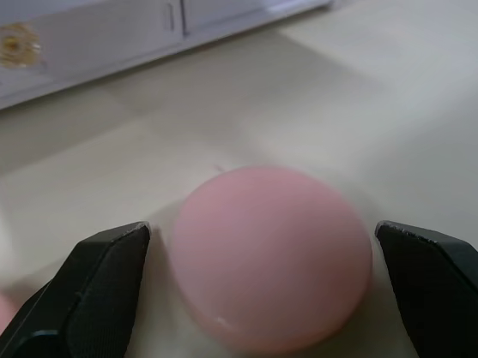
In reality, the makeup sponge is 4.8 cm wide.
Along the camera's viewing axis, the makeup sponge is 8.3 cm out.
